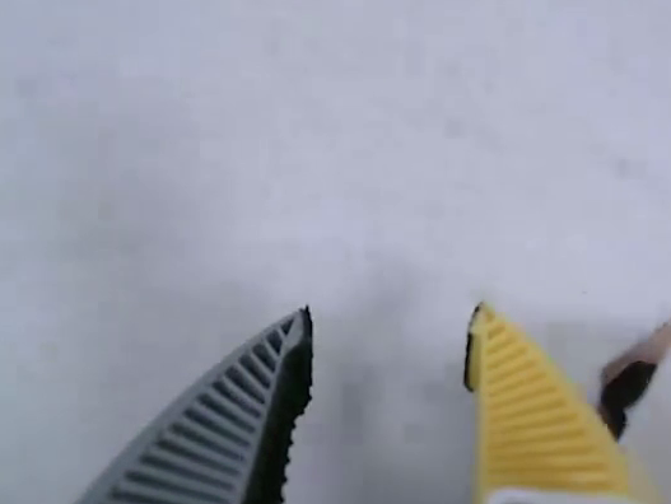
The camera's distance to point (5,140) comes out to 0.184 m.
From point (192,271) to point (320,187) it is 0.052 m.
The estimated depth of point (36,182) from the camera is 0.187 m.
The camera's distance to point (134,129) comes out to 0.172 m.
The 3D distance between point (144,387) and point (134,129) comes to 0.091 m.
Looking at point (144,387) and point (320,187), what sits nearer the lens is point (320,187).
